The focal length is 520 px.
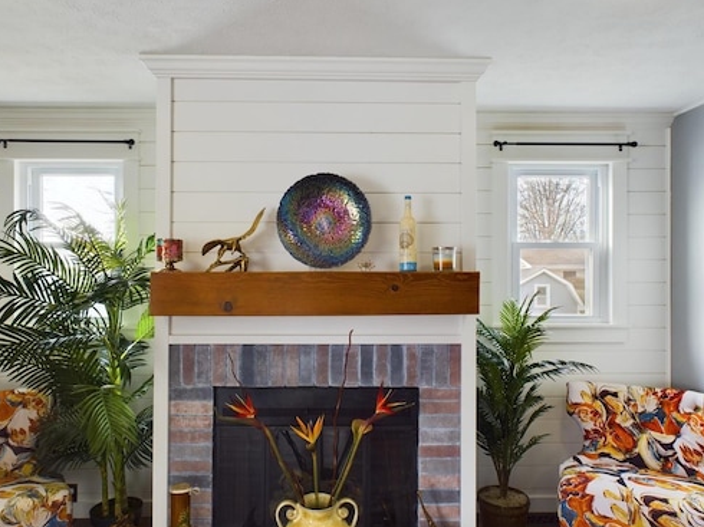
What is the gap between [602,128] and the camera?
3.26 m

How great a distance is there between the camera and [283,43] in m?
2.25

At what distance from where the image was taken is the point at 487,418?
2918mm

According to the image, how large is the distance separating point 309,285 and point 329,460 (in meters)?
0.85

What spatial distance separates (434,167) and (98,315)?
2.10 metres

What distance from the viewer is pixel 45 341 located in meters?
2.40

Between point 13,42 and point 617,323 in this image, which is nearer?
point 13,42

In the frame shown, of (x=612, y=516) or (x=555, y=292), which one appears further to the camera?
(x=555, y=292)

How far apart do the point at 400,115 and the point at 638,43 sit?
1.04 m

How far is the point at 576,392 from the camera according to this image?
2942 millimetres

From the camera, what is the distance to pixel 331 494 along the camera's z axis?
2.26m

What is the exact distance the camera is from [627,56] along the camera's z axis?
2429 mm

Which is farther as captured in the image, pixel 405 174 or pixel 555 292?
pixel 555 292

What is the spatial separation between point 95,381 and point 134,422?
318mm

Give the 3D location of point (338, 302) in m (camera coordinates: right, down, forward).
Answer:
(-0.06, 0.17, 2.23)

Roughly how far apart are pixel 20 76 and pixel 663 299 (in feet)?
12.6

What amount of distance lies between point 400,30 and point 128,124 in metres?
1.84

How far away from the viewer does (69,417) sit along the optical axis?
104 inches

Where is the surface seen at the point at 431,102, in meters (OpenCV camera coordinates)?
(0.37, -0.74, 2.45)

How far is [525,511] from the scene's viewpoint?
277 centimetres

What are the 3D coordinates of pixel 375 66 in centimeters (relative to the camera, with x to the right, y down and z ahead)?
(11, -89, 240)
